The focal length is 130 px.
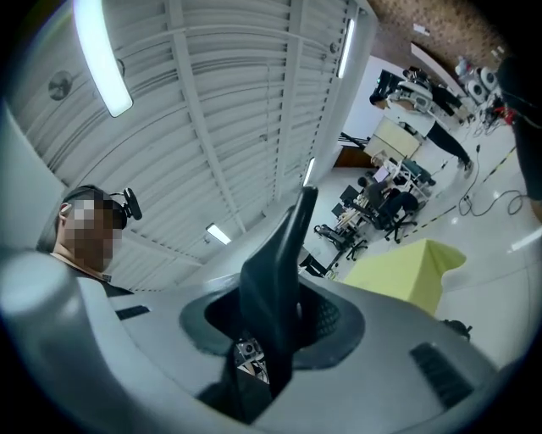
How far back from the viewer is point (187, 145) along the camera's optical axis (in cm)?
136.2

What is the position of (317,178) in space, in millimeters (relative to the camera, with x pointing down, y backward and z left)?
(-1418, -5151, -1867)

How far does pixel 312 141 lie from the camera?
3443 millimetres

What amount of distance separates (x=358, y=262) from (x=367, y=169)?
7.167 m

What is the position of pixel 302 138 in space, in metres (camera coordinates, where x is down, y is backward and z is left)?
(-1.908, -3.018, -0.775)

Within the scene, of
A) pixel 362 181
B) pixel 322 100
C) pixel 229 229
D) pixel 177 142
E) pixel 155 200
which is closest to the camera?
pixel 177 142

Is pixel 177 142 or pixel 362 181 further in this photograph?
pixel 362 181

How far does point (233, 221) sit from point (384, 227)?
345.2 centimetres

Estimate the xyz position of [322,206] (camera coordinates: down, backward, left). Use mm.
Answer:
(-210, -4587, -1837)

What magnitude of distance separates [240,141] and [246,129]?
0.214 metres

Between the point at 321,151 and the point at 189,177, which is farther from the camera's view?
the point at 321,151

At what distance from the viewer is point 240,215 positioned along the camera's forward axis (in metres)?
3.561

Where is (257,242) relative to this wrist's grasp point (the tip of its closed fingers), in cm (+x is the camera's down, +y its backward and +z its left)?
(90.0, -388.2, 47.1)

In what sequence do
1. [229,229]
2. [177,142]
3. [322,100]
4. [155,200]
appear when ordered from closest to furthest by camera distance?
[177,142] → [155,200] → [322,100] → [229,229]

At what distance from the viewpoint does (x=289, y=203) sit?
4.556 metres

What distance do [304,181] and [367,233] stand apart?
2491 millimetres

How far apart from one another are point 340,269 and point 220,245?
3508mm

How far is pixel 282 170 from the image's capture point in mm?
3254

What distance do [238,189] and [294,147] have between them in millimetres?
1777

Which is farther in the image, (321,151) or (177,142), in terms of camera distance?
(321,151)

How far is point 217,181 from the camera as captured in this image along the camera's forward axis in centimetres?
215.1

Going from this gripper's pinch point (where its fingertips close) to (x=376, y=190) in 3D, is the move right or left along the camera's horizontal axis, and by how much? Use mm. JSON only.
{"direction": "right", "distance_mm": 1706}

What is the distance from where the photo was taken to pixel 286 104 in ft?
5.962

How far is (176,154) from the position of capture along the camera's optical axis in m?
1.335

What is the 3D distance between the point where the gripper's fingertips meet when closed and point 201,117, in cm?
165.9

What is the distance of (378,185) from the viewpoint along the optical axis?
1733mm

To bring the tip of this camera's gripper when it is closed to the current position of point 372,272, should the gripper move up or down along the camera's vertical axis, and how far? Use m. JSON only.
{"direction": "down", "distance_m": 0.312}
